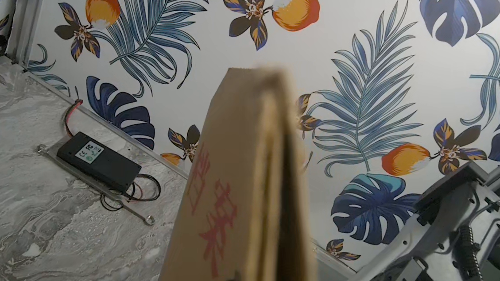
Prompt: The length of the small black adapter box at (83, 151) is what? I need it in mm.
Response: 141 millimeters.

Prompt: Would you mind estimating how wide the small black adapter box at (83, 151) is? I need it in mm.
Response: Close to 64 millimeters.

